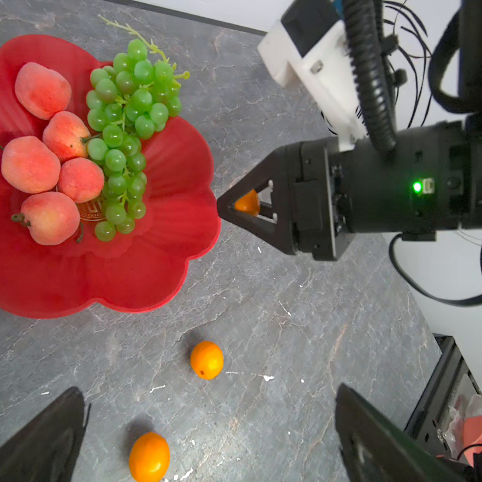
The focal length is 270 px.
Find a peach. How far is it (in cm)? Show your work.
Position in the image: (43, 89)
Edge pixels: (31, 113), (52, 70)
Size in pixels = √((52 − 31)² + (113 − 70)²) = 48 px
Real size ≈ 4.0 cm
Depth = focal length × real size / size in pixels = 270 × 4.0 / 48 = 22.5 cm
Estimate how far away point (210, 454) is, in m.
0.258
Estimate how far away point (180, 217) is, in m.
0.298
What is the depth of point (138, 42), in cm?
25.5
